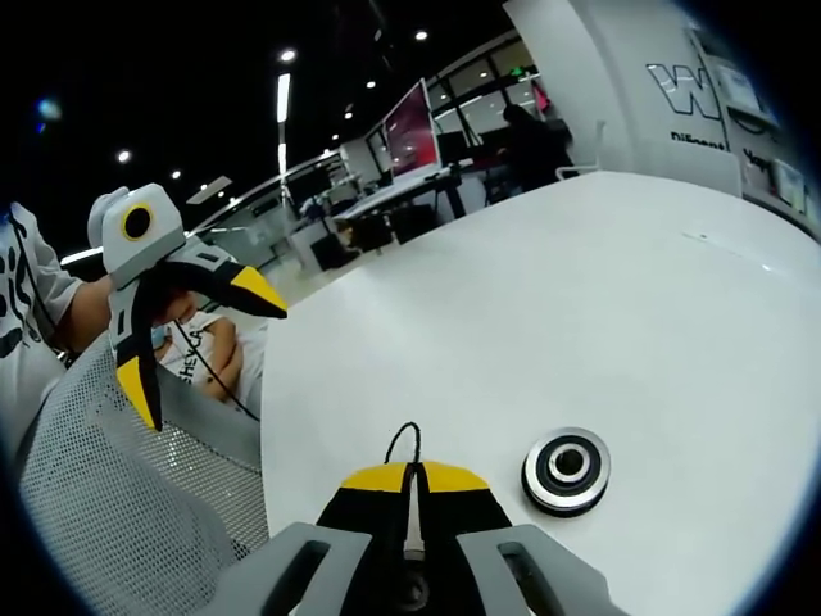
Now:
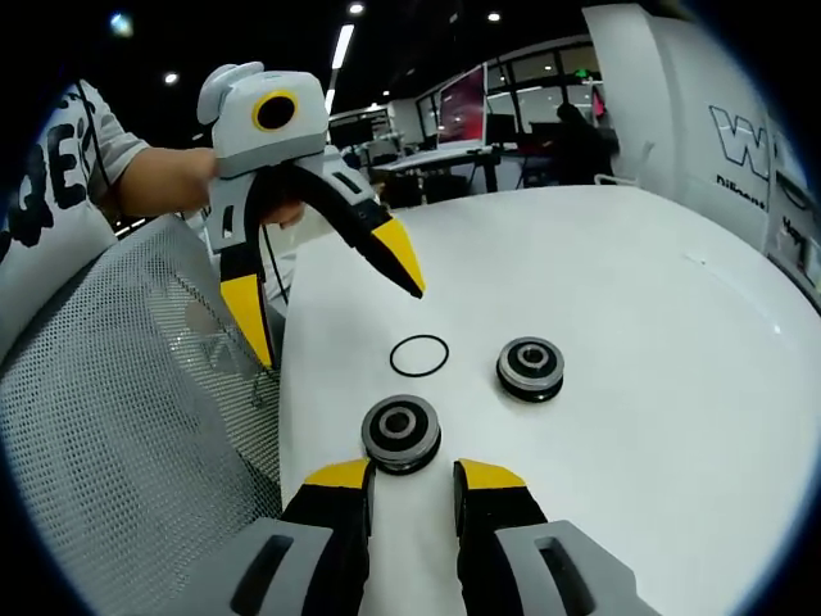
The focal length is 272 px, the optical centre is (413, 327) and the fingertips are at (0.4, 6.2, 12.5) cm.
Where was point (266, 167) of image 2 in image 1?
[146, 271]
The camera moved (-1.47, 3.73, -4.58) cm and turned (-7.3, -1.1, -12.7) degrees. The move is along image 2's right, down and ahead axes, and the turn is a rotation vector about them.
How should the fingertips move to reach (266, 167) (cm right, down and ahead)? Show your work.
Same point in image 1: (146, 271)
Lens distortion: too large to triangulate
Estimated depth ≈ 13.7 cm
Right of the camera ≈ -9.7 cm
Down from the camera ≈ -10.6 cm
Offset = (right, down, depth) - fingertips = (-9.7, -10.6, 13.7) - (0.4, 6.2, 12.5) = (-10.1, -16.8, 1.2) cm
Is that point where the fingertips would close? no
